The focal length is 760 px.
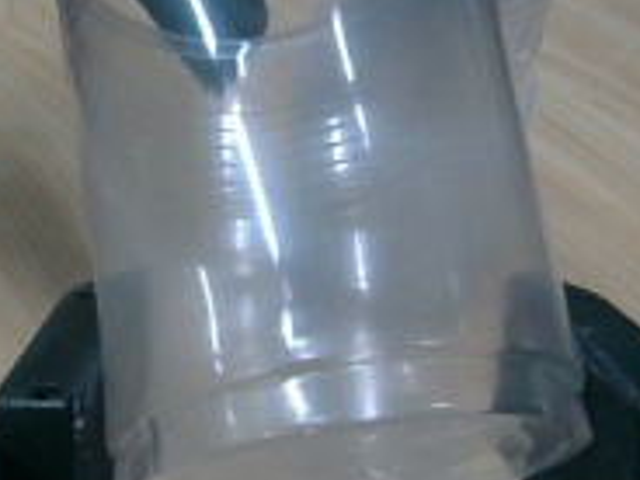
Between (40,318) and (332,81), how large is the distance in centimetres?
22.3

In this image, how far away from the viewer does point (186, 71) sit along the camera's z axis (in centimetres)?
7.3

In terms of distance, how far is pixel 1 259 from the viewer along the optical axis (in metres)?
0.282

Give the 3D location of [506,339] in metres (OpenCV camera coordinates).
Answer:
(0.017, 0.009, 0.070)

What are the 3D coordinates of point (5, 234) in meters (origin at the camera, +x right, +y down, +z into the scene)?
(-0.125, -0.002, 0.291)

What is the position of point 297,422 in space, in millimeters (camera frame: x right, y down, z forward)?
(-2, 15, 63)

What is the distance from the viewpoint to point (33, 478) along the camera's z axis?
6.7 centimetres

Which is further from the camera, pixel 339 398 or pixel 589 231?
pixel 589 231

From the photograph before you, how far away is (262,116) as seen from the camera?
0.233 feet

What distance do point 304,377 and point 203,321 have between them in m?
0.011

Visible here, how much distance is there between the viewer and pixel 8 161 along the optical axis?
321 millimetres

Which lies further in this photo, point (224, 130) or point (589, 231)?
point (589, 231)

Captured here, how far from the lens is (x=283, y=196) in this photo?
0.069 m

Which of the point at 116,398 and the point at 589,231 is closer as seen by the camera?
the point at 116,398

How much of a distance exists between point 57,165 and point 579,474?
11.23 inches

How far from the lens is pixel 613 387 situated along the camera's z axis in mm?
76

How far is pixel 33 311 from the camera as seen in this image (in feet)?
0.874

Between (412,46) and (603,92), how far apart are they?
356 millimetres

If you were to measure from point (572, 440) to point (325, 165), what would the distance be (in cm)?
3.6

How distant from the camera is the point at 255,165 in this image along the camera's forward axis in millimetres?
70
